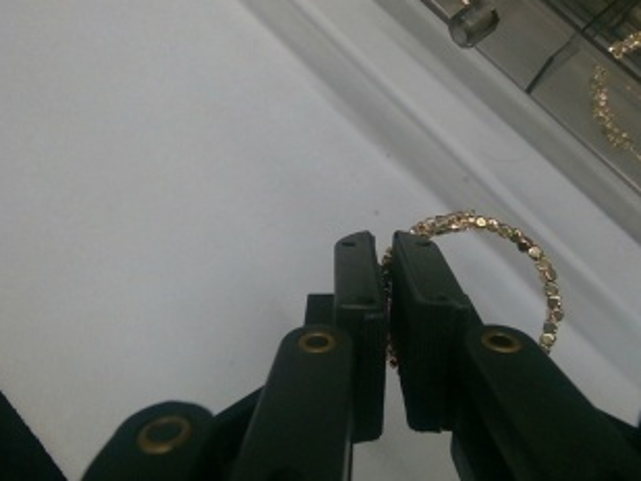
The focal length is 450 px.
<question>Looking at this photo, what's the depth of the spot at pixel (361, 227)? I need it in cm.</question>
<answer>Somewhere near 15.7 centimeters.</answer>
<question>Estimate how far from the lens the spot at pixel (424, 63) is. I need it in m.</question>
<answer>Maybe 0.174 meters.</answer>
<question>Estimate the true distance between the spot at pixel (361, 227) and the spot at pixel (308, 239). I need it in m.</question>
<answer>Somewhere around 0.019 meters.</answer>
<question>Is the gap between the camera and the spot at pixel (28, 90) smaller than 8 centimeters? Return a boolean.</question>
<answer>false</answer>
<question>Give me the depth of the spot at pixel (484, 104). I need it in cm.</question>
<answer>It's 17.0 centimeters away.</answer>
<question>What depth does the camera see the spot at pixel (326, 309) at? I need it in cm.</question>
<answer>I'd estimate 8.6 centimeters.</answer>
